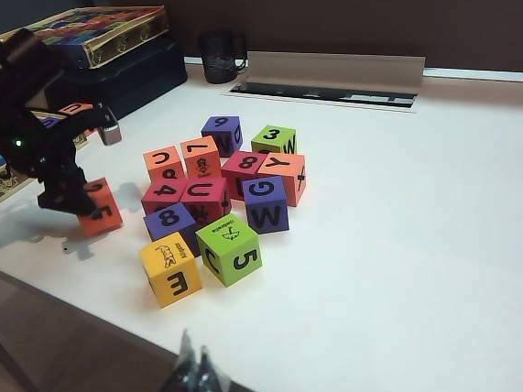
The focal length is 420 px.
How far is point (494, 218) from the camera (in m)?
0.487
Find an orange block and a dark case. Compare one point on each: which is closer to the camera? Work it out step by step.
Orange block: pixel (200, 151), depth ≈ 61.0 cm
Dark case: pixel (131, 81), depth ≈ 86.0 cm
Comparison: 61.0 < 86.0
Answer: orange block
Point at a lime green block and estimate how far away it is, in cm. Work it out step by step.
Position in the image: (228, 243)
Edge pixels: (215, 221), (245, 274)
Apparent span = sqrt((245 - 215)^2 + (274 - 221)^2) = 61 px
Real span ≈ 6.9 cm
Distance from the camera = focal length * real span / apparent span = 420 * 6.9 / 61 = 47.5 cm
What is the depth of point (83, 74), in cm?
85.1
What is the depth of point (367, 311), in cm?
41.0
